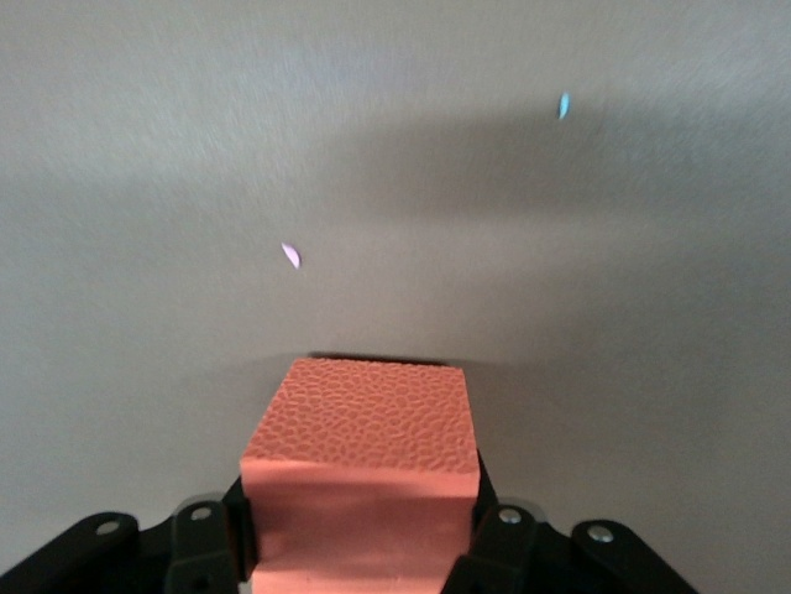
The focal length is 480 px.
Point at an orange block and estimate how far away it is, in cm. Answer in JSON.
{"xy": [361, 457], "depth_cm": 12.7}
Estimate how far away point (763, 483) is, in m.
0.186
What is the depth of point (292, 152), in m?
0.156
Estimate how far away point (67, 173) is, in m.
0.162
